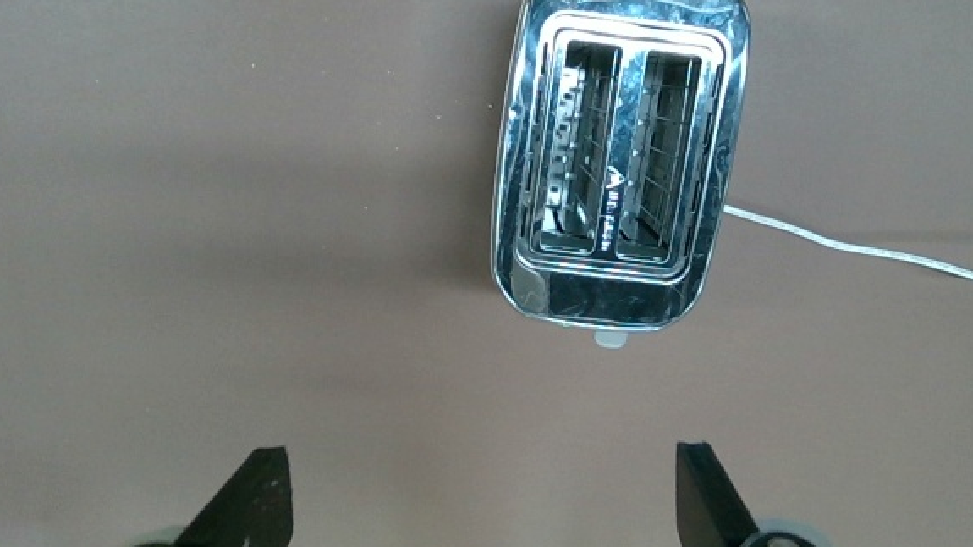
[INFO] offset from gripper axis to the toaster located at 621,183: 3 inches to the right, 2 inches up.
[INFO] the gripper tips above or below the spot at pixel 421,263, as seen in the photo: Below.
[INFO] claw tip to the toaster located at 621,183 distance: 12 inches.
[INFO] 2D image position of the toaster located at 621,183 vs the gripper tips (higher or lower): Higher.
